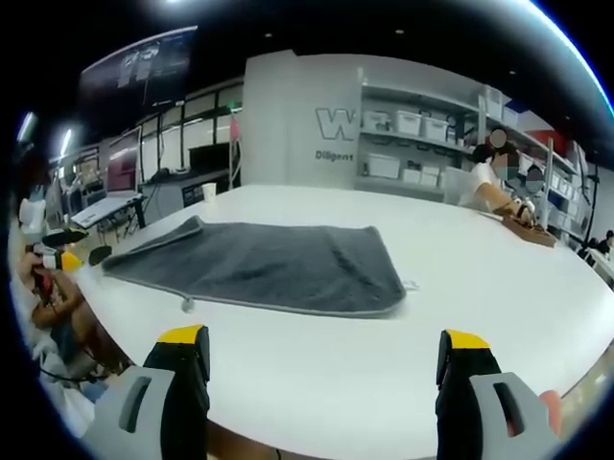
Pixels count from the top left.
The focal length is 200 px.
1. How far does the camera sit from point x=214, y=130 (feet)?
Point x=214, y=130 lies at roughly 10 ft from the camera.
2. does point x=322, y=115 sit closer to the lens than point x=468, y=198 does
no
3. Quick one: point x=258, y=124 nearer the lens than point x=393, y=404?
no
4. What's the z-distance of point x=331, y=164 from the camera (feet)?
The photo places point x=331, y=164 at a depth of 9 ft.
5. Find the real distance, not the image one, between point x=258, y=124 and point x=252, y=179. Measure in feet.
The real-world distance between point x=258, y=124 and point x=252, y=179 is approximately 3 ft.
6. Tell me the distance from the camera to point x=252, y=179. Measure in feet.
From the lens, point x=252, y=179 is about 9 ft away.
